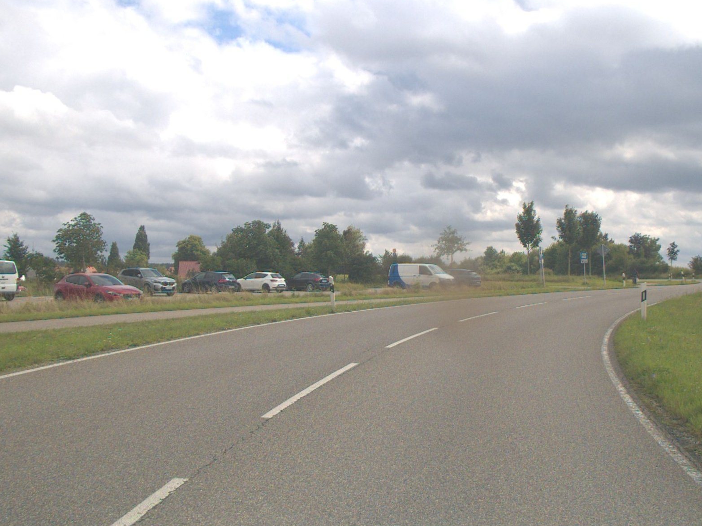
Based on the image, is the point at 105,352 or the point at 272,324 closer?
the point at 105,352

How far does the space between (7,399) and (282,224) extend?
6499 cm

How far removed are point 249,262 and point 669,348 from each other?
4670 centimetres

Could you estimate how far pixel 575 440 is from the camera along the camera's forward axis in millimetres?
6395

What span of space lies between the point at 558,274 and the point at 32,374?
71.3 metres

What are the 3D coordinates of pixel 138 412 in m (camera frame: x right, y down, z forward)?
(-2.07, 1.39, 7.12)

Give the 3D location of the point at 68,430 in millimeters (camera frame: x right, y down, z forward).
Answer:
(-2427, 1376, 6299)

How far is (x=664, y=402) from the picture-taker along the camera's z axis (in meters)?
8.39

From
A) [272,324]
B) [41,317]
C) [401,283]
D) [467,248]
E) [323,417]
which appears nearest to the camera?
[323,417]

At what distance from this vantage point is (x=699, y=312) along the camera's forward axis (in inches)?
835

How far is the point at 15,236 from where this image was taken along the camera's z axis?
68038 millimetres

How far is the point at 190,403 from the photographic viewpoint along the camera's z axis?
762 centimetres

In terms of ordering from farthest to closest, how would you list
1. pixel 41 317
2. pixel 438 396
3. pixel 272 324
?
pixel 41 317 → pixel 272 324 → pixel 438 396

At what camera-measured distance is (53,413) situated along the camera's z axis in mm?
7064

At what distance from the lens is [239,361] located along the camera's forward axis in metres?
10.7

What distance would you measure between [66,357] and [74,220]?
37.7m

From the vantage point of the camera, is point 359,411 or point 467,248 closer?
point 359,411

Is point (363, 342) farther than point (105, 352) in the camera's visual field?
Yes

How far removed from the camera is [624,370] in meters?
10.5

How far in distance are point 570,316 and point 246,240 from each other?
41.2 meters

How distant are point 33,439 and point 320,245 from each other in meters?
54.9

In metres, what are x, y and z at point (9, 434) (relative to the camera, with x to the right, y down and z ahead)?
(-2.88, 1.38, 6.21)

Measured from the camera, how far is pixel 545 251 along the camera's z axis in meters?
68.0
